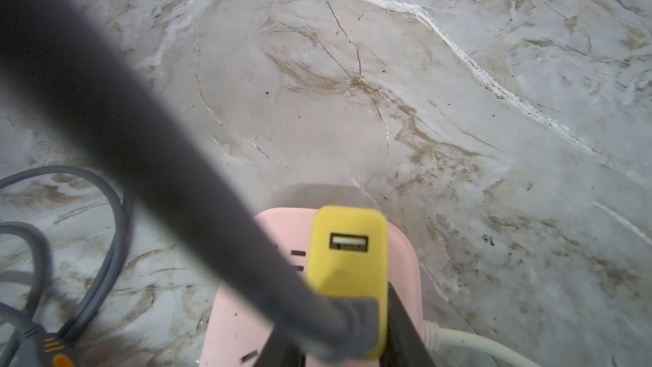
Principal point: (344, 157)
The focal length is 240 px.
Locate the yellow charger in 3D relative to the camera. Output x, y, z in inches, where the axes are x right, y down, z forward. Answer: (0.2, 1.3, 2.8)
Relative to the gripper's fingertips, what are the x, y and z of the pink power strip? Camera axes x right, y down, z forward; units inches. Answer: (-1.8, 0.8, 0.4)
